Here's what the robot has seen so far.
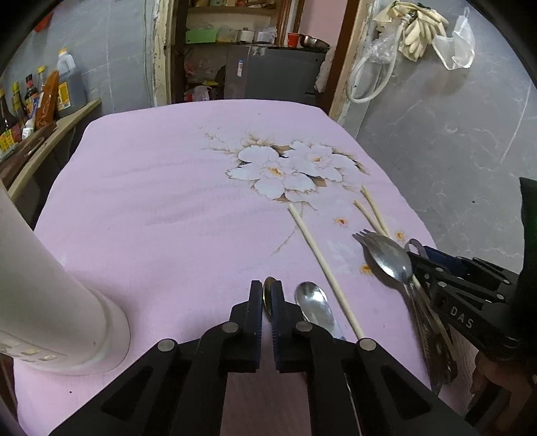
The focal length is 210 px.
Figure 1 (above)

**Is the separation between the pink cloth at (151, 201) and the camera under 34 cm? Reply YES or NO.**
YES

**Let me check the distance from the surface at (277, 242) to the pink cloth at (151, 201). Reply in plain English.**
About 11.9 cm.

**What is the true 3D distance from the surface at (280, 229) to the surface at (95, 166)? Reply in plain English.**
Roughly 24.4 cm.

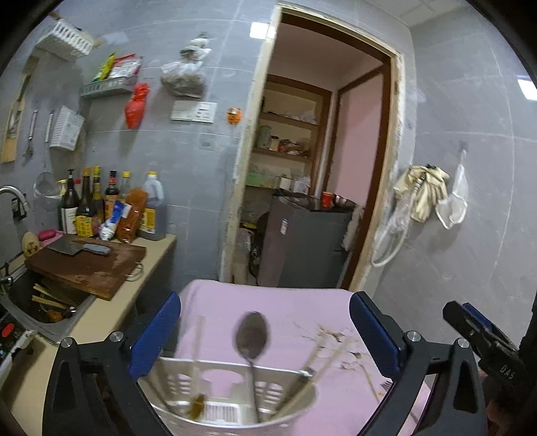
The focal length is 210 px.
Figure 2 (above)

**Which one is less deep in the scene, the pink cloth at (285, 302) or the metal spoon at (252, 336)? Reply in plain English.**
The metal spoon is closest.

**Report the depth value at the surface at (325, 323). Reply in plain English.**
That's 45.2 cm.

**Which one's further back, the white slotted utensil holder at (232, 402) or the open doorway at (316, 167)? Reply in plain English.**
The open doorway is the farther one.

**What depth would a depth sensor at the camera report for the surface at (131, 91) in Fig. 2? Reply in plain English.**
53.8 cm from the camera.

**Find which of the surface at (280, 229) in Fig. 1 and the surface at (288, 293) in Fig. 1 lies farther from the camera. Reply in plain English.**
My answer is the surface at (280, 229) in Fig. 1.

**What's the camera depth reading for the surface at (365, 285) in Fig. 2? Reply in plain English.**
About 102.6 cm.

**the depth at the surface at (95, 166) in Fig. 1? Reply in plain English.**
The camera is 18.6 cm from the surface at (95, 166) in Fig. 1.

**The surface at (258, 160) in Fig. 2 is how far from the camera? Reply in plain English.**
204.5 cm, roughly.

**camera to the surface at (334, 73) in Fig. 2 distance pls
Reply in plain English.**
I'd say 163.9 cm.

